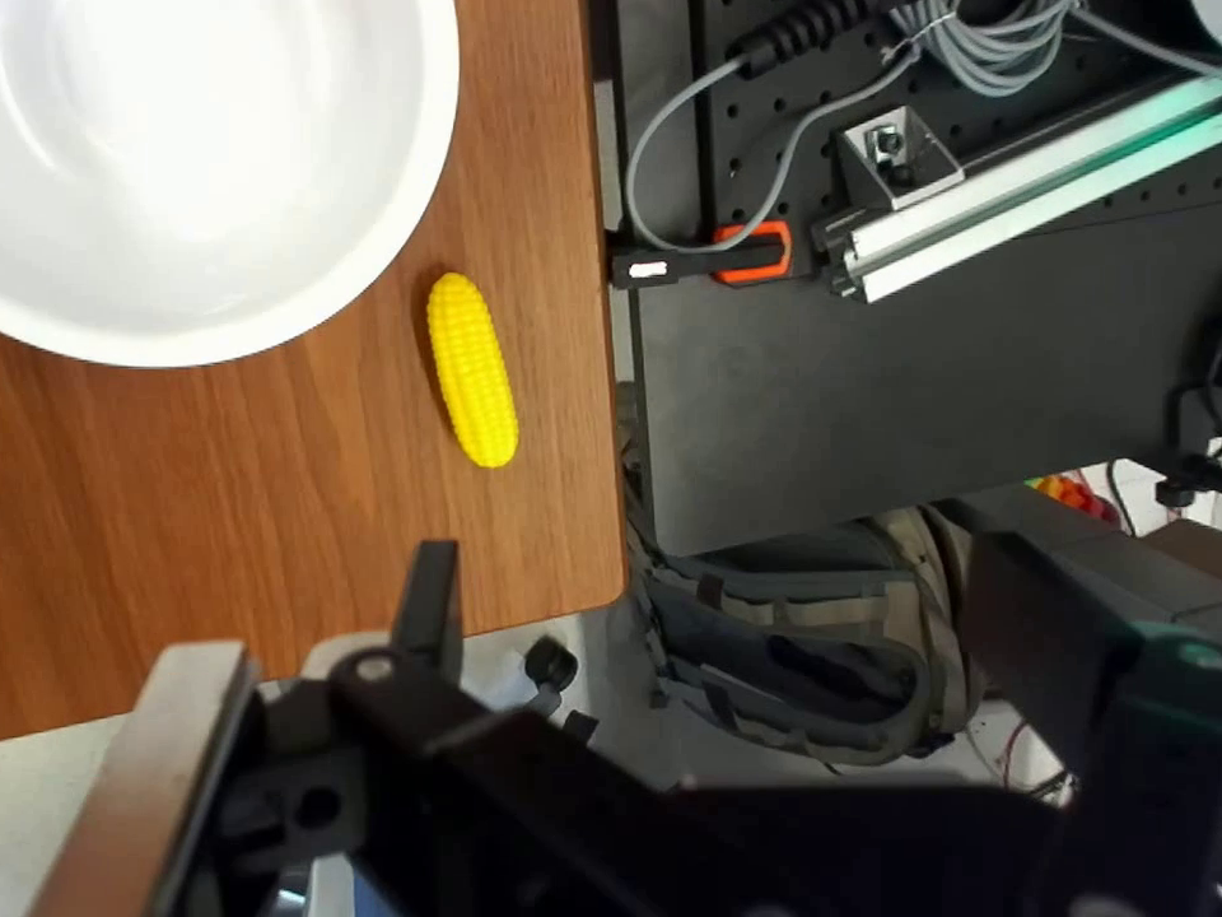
the oblong yellow plastic corn aperture needed (cm) ... 3
length of the oblong yellow plastic corn (cm) ... 9
